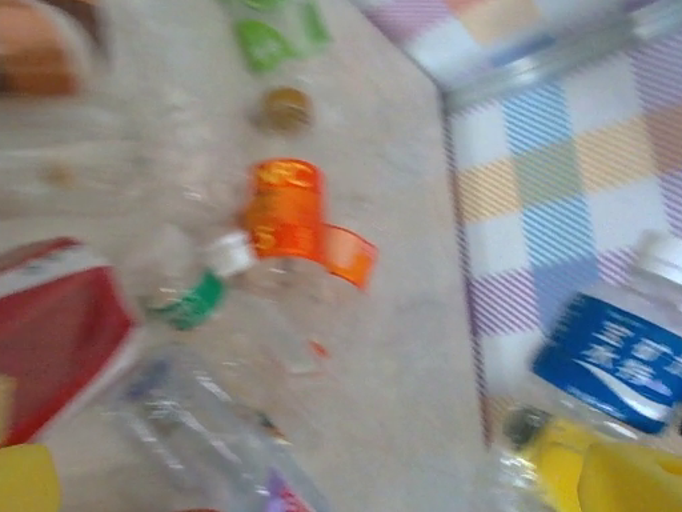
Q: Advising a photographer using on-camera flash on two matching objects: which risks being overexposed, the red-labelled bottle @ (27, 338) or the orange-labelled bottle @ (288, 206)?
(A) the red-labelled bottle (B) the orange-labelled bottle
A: (A)
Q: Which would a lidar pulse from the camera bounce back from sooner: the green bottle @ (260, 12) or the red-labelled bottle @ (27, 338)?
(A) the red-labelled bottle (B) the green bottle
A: (A)
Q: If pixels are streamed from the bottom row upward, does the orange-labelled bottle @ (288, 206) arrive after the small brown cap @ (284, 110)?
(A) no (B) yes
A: (A)
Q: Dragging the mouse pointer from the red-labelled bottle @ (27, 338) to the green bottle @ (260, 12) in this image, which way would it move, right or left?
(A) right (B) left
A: (A)
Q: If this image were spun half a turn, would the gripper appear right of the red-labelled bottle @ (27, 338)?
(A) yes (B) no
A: (B)
